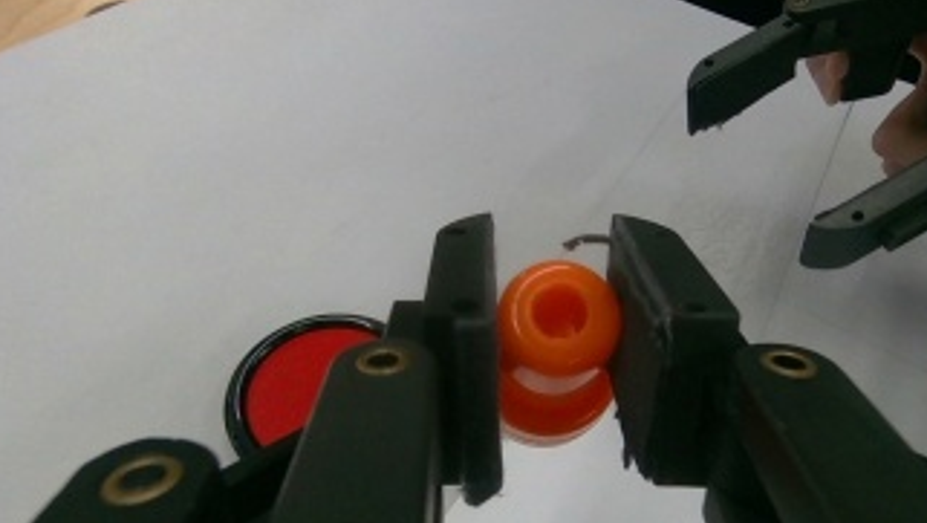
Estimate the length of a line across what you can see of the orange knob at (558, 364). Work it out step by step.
True span ≈ 3.2 cm
Opposite edges: (558, 261), (558, 443)
Apparent span = 443 − 261 = 182 px
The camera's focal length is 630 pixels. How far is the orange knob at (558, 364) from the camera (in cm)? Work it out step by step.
Depth = focal length × true span / apparent span = 630 × 3.2 / 182 = 11.1 cm
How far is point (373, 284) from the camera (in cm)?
25.6
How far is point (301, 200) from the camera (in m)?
0.279
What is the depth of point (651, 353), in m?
0.088
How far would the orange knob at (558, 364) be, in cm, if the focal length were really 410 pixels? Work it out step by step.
Depth = focal length × true span / apparent span = 410 × 3.2 / 182 = 7.2 cm
